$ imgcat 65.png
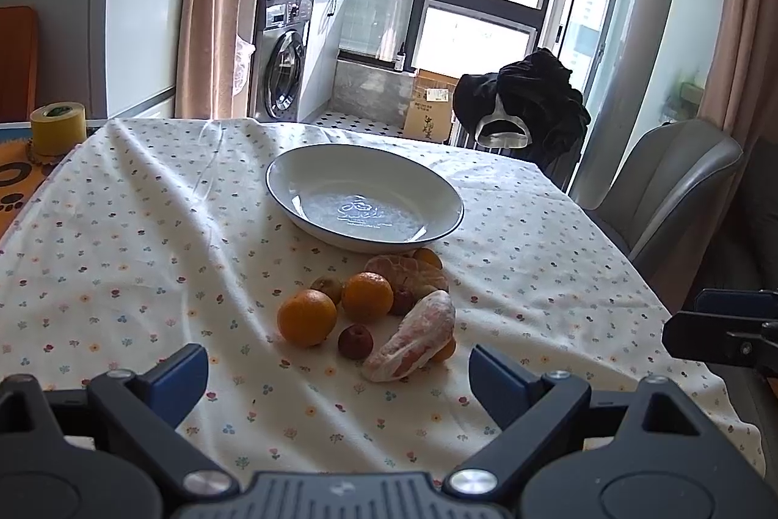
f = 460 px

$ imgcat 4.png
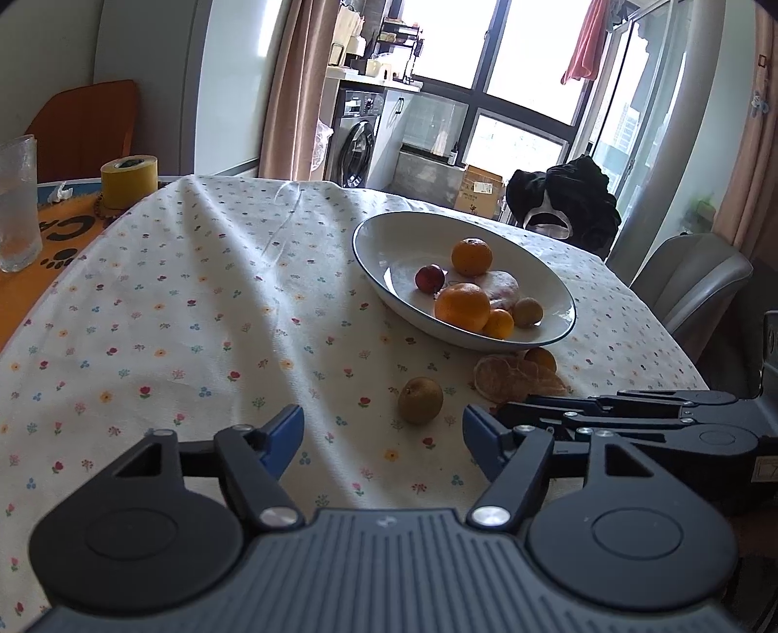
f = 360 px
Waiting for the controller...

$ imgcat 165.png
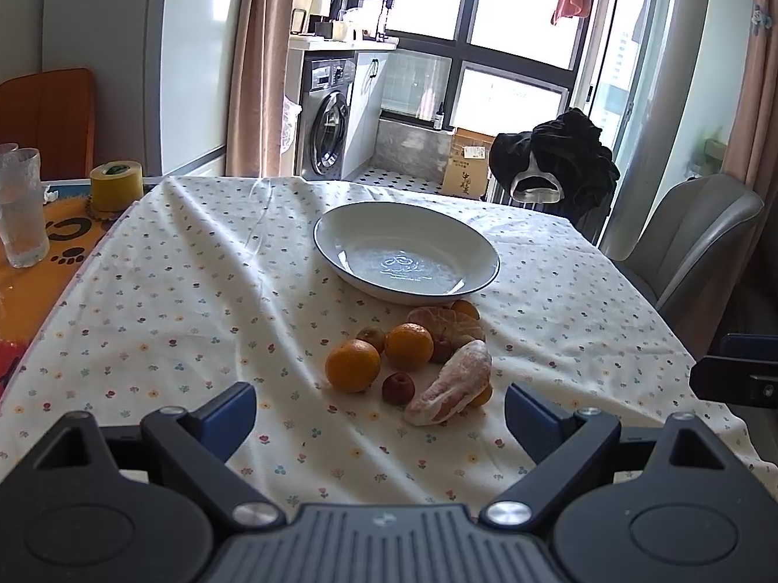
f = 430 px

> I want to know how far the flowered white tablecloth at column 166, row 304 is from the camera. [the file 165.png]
14.7 inches.
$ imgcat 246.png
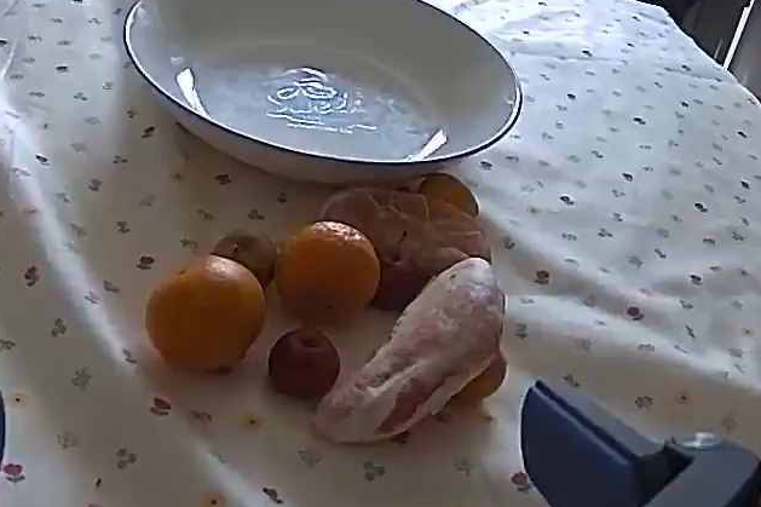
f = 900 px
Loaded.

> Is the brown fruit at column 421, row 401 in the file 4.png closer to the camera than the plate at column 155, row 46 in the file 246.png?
Yep.
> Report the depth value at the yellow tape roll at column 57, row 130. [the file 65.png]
19.4 inches.
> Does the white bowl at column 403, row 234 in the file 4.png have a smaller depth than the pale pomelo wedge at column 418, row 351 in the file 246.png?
Nope.
